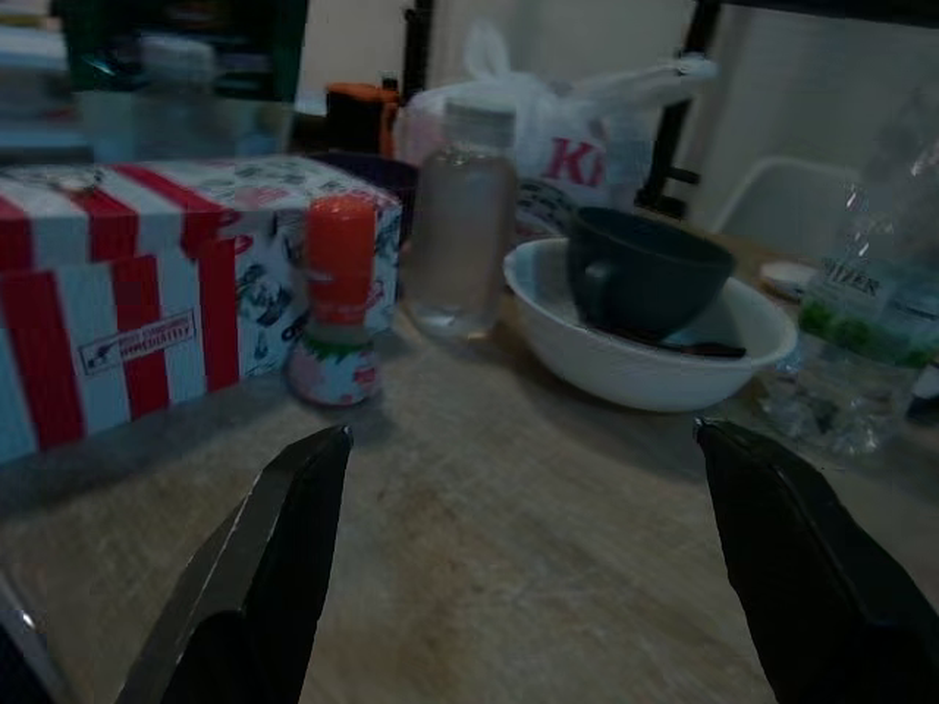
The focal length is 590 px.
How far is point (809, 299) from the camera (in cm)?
34.5
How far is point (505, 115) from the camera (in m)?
0.37
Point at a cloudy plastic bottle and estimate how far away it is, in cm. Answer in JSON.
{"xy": [461, 220], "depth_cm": 37.2}
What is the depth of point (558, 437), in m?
0.33
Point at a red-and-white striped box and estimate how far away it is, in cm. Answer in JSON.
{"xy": [163, 277], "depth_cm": 28.0}
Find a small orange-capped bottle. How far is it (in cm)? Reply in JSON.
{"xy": [336, 301], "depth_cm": 30.8}
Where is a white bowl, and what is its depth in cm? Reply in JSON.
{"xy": [638, 376], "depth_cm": 33.1}
